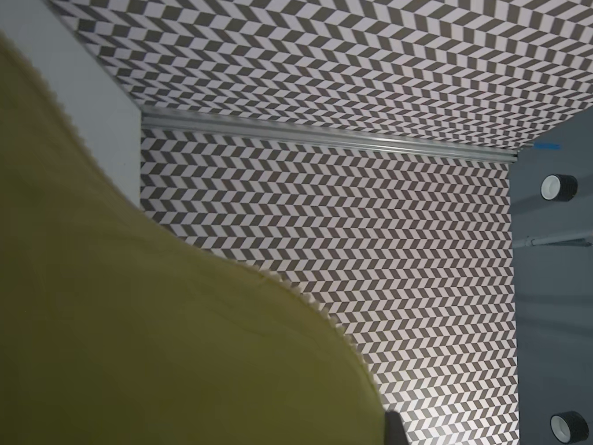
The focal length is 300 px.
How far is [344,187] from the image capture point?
0.73m

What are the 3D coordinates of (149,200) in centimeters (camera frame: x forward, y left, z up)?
(72.6, 29.7, 3.6)

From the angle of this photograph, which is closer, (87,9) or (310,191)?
(87,9)

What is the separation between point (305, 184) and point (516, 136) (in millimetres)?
556

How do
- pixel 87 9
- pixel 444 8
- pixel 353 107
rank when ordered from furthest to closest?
1. pixel 353 107
2. pixel 87 9
3. pixel 444 8

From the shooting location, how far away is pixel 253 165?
735mm

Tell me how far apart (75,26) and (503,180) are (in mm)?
912

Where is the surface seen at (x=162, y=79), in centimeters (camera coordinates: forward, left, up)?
(63.0, 22.6, 23.4)

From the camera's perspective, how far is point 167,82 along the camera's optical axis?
2.098ft

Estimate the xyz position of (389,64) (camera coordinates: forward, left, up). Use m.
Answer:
(0.520, -0.167, 0.257)

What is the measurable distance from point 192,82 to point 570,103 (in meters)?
0.76

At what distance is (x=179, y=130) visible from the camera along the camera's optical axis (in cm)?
74.0

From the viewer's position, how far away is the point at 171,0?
471 millimetres

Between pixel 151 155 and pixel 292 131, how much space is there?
0.983ft

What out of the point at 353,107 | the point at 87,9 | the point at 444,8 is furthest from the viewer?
the point at 353,107

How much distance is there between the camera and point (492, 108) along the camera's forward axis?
0.59 m

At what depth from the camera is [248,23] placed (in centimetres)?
48.1

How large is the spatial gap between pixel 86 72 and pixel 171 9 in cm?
18.3

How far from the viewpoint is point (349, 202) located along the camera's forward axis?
0.73 meters

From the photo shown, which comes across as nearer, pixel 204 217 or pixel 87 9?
pixel 87 9

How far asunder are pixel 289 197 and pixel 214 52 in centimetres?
29.3

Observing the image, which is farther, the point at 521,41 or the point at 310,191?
the point at 310,191

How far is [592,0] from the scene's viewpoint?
352mm
